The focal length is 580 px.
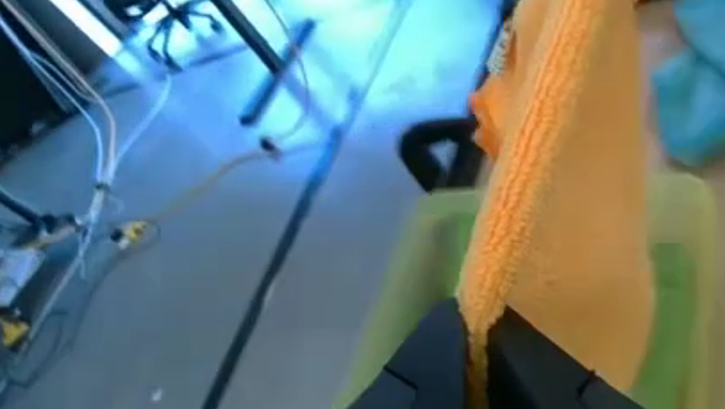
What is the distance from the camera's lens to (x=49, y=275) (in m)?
3.147

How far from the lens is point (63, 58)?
4.460 m

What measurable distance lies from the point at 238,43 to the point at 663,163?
364.9 cm

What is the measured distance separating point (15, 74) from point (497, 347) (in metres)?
4.995

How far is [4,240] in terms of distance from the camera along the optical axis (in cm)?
336.5

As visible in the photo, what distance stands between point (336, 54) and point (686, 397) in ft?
9.156

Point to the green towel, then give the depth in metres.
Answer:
(672, 286), 0.310 metres

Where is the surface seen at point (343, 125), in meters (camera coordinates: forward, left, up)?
(2.460, 0.071, 0.327)

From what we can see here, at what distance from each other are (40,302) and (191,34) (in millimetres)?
2180

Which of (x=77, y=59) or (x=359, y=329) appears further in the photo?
(x=77, y=59)

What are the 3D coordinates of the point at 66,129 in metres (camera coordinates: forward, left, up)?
(4.534, 2.171, 0.550)

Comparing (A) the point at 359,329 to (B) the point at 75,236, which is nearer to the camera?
(A) the point at 359,329

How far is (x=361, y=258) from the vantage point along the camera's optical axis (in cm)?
187.7

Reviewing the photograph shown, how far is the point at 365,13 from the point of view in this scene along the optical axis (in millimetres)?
3049

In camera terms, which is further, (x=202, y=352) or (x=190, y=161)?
(x=190, y=161)

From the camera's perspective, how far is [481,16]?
2404mm

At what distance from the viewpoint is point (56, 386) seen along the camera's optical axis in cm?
242.6

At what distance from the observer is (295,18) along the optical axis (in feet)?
11.528
